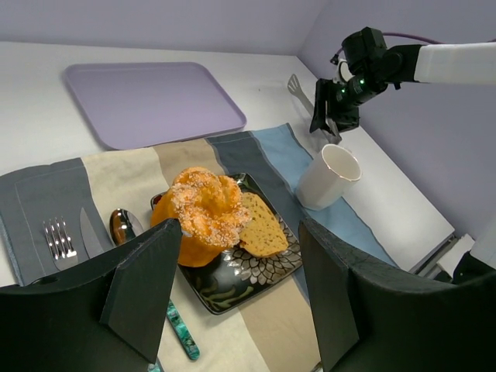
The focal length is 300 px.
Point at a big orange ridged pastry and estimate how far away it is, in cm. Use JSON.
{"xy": [204, 199], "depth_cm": 39.8}
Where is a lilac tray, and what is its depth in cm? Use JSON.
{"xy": [136, 105], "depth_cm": 56.1}
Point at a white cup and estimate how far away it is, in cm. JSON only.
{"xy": [338, 163], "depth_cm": 54.9}
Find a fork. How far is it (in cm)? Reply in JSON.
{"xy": [64, 255], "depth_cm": 35.7}
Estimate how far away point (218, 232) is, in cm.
36.1
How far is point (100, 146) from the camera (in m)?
0.48
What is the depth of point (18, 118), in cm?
44.6
